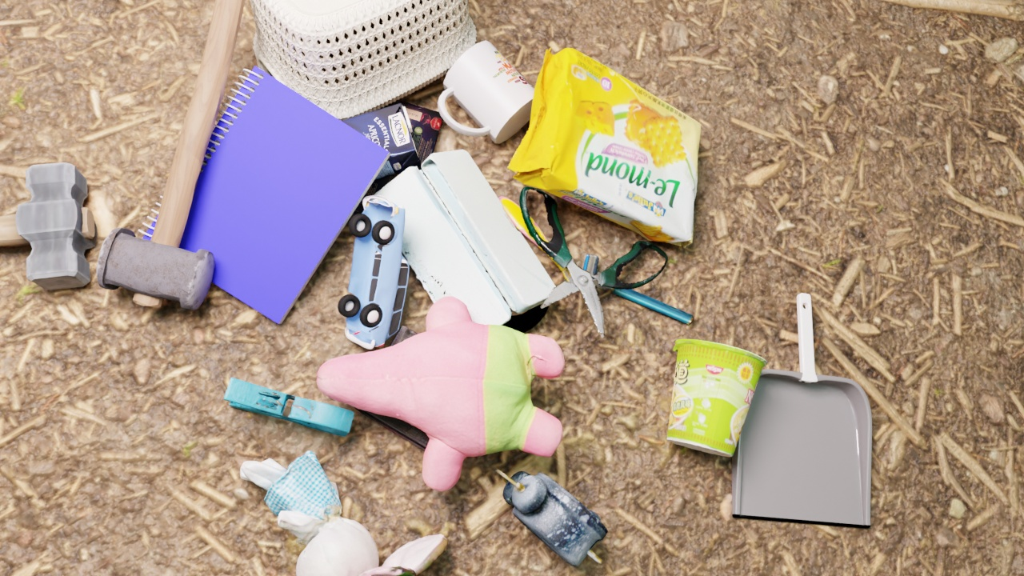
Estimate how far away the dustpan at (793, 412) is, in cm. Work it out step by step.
Edges: (808, 294), (800, 521)
Real size ≈ 25.9 cm
Size in pixels = sqrt((808 - 800)^2 + (521 - 294)^2) = 227 px
Focal length ≈ 730 px
Depth = focal length * real size / size in pixels = 730 * 25.9 / 227 = 83.3 cm
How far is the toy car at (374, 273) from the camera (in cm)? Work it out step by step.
Edges: (385, 200), (365, 349)
Real size ≈ 15.3 cm
Size in pixels = sqrt((385 - 365)^2 + (349 - 200)^2) = 150 px
Depth = focal length * real size / size in pixels = 730 * 15.3 / 150 = 74.5 cm
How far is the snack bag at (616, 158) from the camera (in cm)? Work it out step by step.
Edges: (531, 108), (698, 183)
Real size ≈ 20.5 cm
Size in pixels = sqrt((698 - 531)^2 + (183 - 108)^2) = 183 px
Depth = focal length * real size / size in pixels = 730 * 20.5 / 183 = 81.8 cm
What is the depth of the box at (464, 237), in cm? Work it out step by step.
Edges: (408, 167), (511, 321)
Real size ≈ 19.9 cm
Size in pixels = sqrt((511 - 408)^2 + (321 - 167)^2) = 185 px
Depth = focal length * real size / size in pixels = 730 * 19.9 / 185 = 78.5 cm
